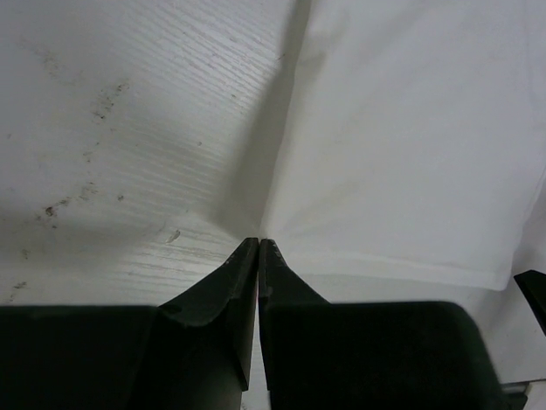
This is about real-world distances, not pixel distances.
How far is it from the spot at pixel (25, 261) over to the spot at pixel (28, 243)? The distance is about 8 millimeters.
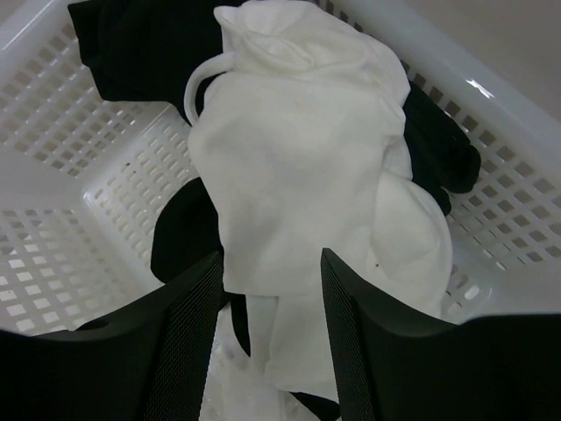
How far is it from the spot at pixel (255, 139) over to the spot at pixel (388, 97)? The distance is about 61 millimeters.
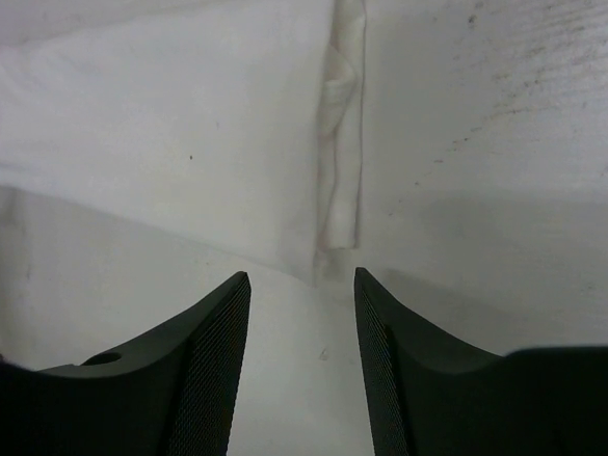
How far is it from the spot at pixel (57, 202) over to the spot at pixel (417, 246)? The distance is about 319 millimeters.
